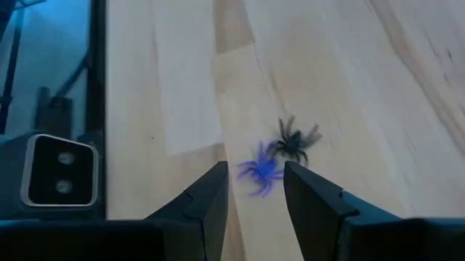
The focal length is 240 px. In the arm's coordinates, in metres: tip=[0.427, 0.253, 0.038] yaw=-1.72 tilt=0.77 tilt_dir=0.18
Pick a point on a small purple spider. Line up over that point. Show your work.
Small purple spider: at (262, 170)
Spot straight below the gripper: (273, 182)
Offset right in the image ≈ -0.007 m
Offset up in the image ≈ 0.007 m
Image right, in the arm's axes = (cos(yaw), sin(yaw)) = (cos(-1.72), sin(-1.72)) = (-0.149, -0.989)
Image up, in the arm's axes = (-sin(yaw), cos(yaw)) = (0.989, -0.149)
Move = offset right · image right + offset up · image up = -0.007 · (-0.149, -0.989) + 0.007 · (0.989, -0.149) = (0.008, 0.006) m
Target = tip + move = (0.427, 0.253) + (0.008, 0.006) = (0.435, 0.259) m
Length of the move = √(0.008² + 0.006²) = 0.010 m
Lined up before moving (within 0.02 m)? 0.010 < 0.02, so yes
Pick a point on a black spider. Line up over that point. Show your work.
Black spider: at (294, 143)
Spot straight below the gripper: (273, 182)
Offset right in the image ≈ 0.015 m
Offset up in the image ≈ 0.022 m
Image right, in the arm's axes = (cos(yaw), sin(yaw)) = (cos(-1.72), sin(-1.72)) = (-0.149, -0.989)
Image up, in the arm's axes = (-sin(yaw), cos(yaw)) = (0.989, -0.149)
Move = offset right · image right + offset up · image up = 0.015 · (-0.149, -0.989) + 0.022 · (0.989, -0.149) = (0.020, -0.018) m
Target = tip + move = (0.427, 0.253) + (0.020, -0.018) = (0.447, 0.235) m
Length of the move = √(0.020² + (-0.018)²) = 0.027 m
Lined up before moving (within 0.02 m)? 0.027 ≥ 0.02, so no
